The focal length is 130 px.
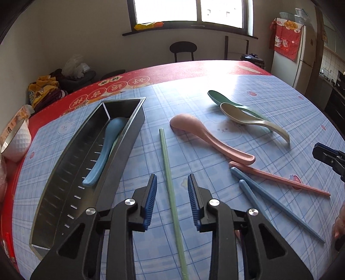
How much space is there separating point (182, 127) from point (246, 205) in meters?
0.14

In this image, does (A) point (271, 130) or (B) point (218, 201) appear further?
(A) point (271, 130)

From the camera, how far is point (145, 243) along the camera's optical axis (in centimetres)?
10.5

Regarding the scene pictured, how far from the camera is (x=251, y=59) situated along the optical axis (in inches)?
36.01

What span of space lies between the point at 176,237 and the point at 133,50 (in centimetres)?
126.5

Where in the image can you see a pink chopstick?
(280, 179)

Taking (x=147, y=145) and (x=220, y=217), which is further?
(x=147, y=145)

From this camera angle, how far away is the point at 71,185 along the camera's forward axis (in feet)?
0.49

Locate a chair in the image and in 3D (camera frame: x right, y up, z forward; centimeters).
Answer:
(183, 49), at (10.8, 83.8, 97.2)

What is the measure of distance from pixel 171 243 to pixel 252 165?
0.14m

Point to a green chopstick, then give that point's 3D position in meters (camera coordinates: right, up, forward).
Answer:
(170, 190), at (-0.001, -0.053, 0.145)

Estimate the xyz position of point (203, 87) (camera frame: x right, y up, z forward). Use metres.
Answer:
(0.083, 0.141, 0.309)

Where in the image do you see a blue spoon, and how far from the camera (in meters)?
(104, 151), 0.182 meters

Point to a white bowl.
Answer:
(15,140)

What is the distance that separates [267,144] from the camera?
0.573 ft

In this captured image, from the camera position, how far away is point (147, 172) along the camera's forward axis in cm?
16.4

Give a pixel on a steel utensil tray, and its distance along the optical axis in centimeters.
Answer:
[64, 172], 14.0 centimeters

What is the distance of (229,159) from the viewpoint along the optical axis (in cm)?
16.6

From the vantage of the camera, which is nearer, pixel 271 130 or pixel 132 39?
pixel 271 130

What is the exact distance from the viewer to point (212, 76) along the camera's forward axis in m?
0.36

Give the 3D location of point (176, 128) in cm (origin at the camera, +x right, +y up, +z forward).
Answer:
(0.7, 2.3, 21.3)

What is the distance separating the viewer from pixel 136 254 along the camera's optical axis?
96 mm

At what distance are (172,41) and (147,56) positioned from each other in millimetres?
271
